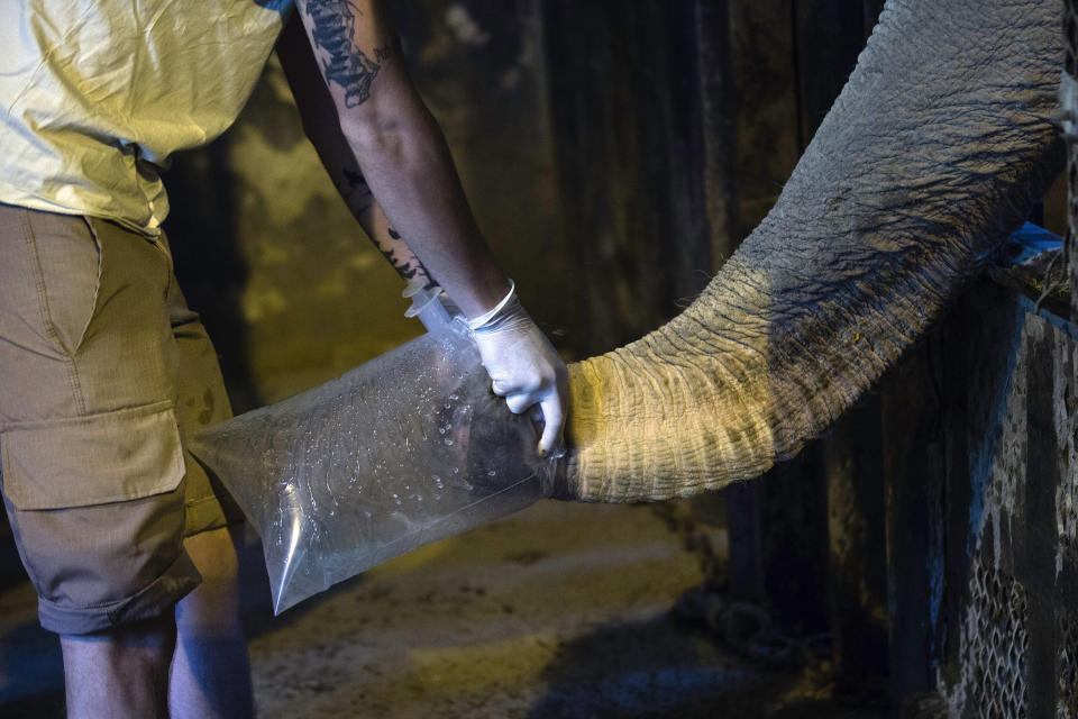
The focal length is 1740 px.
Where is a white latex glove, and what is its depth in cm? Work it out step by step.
Position in the image: (524, 367)
Edge pixels: (495, 307), (563, 451)
Size in the image = sqrt((563 - 495)**2 + (451 - 307)**2) = 159 px
Physical size ~ 16.9 cm
Distance = focal length * physical size / size in the image = 1740 * 16.9 / 159 = 184.9 cm
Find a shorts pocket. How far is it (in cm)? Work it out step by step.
Position in the image: (66, 274)
Edge pixels: (61, 215), (73, 355)
Size in the image = sqrt((73 - 61)**2 + (355 - 215)**2) = 141 px
Physical size ~ 15.3 cm
Distance = focal length * physical size / size in the image = 1740 * 15.3 / 141 = 188.8 cm
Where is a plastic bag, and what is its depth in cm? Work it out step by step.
Position in the image: (376, 464)
Edge pixels: (241, 508), (521, 417)
Size in the image = sqrt((521 - 241)**2 + (508 - 417)**2) = 294 px
Physical size ~ 32.4 cm
Distance = focal length * physical size / size in the image = 1740 * 32.4 / 294 = 191.8 cm
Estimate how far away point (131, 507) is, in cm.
189.2
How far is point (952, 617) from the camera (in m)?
2.324
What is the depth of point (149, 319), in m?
1.971
